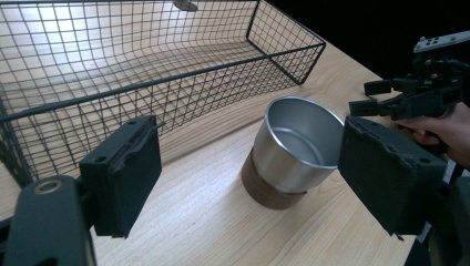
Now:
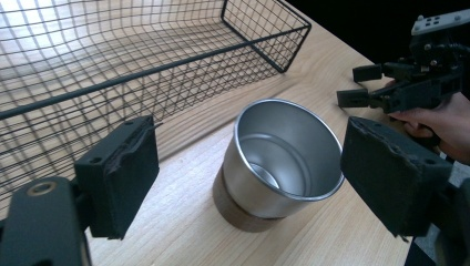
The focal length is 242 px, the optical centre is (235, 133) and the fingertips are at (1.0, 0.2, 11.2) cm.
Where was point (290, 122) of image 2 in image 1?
[308, 117]
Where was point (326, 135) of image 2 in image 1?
[338, 128]
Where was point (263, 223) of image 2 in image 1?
[285, 198]
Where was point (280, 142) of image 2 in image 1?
[298, 135]
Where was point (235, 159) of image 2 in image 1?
[267, 141]
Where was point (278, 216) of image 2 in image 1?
[299, 190]
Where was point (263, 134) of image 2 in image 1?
[284, 128]
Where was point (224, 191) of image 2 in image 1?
[253, 171]
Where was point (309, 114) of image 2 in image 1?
[325, 110]
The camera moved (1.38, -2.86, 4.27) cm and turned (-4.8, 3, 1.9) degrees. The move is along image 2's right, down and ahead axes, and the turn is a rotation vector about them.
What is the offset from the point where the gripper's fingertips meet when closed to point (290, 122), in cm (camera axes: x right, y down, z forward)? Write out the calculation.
Match in image 1: (308, 117)
Lens distortion: small
Corrected for the turn = (308, 117) rotated by (4.8, -3, -1.9) degrees = (294, 95)
Shift in y = 95 - 122 = -27 px
Pixels from centre = 95 - 133 = -38 px
Depth = (focal length * move down - pixels from centre * move ahead) / shift = (242 * (-2.86) - (-38) * 4.27) / (-27) = (-692.12 - (-162.26)) / (-27) = -529.86 / (-27) = 19.6 cm
Right of the camera = (x - centre x) * depth / focal length = (290 - 235) * 19.6 / 242 = 4.5 cm
Down from the camera = (y - centre y) * depth / focal length = (122 - 133) * 19.6 / 242 = -0.9 cm
Offset = (right, down, depth) - fingertips = (4.5, -0.9, 19.6) - (1.0, 0.2, 11.2) = (3.5, -1.1, 8.4) cm
Between the fingers? no
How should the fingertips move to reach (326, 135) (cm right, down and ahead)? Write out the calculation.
Match in image 1: (338, 128)
Lens distortion: small
Corrected for the turn = (338, 128) rotated by (4.8, -3, -1.9) degrees = (323, 105)
Shift in y = 105 - 135 = -30 px
Pixels from centre = 105 - 133 = -28 px
Depth = (focal length * move down - pixels from centre * move ahead) / shift = (242 * (-2.86) - (-28) * 4.27) / (-30) = (-692.12 - (-119.56)) / (-30) = -572.56 / (-30) = 19.1 cm
Right of the camera = (x - centre x) * depth / focal length = (326 - 235) * 19.1 / 242 = 7.2 cm
Down from the camera = (y - centre y) * depth / focal length = (135 - 133) * 19.1 / 242 = 0.2 cm
Offset = (right, down, depth) - fingertips = (7.2, 0.2, 19.1) - (1.0, 0.2, 11.2) = (6.2, 0.0, 7.9) cm
Between the fingers? no
